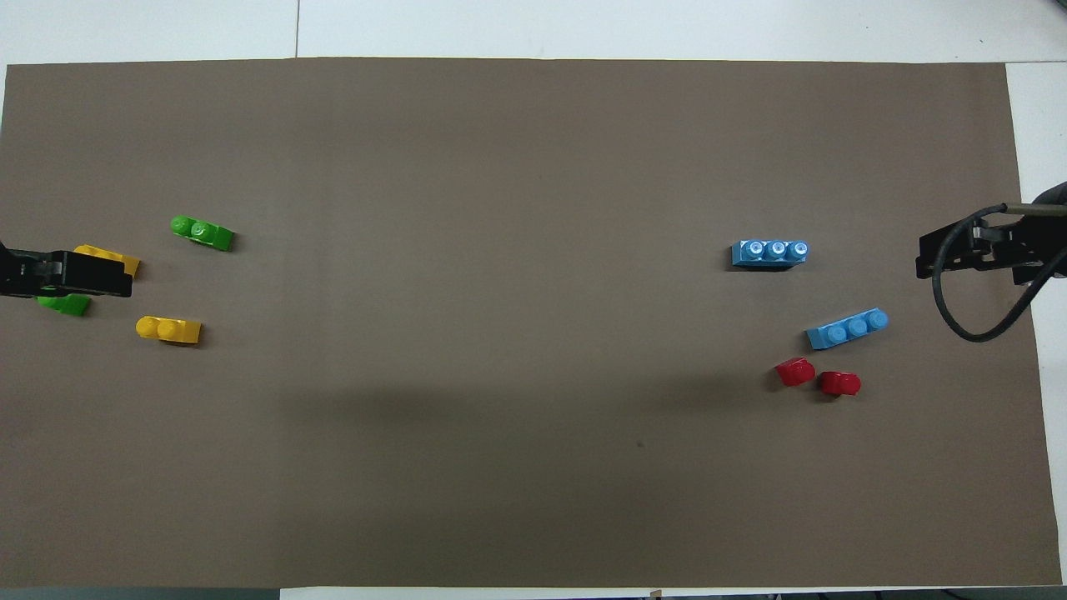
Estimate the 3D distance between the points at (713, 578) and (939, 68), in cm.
85.4
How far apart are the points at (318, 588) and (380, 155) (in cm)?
64.4
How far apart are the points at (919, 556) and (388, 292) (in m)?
0.86
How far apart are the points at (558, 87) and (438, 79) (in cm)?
18.9
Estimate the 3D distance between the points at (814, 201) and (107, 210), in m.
1.08
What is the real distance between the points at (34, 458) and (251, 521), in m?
0.33
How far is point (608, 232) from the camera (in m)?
0.87
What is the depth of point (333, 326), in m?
0.85
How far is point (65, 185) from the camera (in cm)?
88.4
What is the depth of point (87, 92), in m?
0.91
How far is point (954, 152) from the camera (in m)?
0.88
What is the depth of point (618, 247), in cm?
86.9
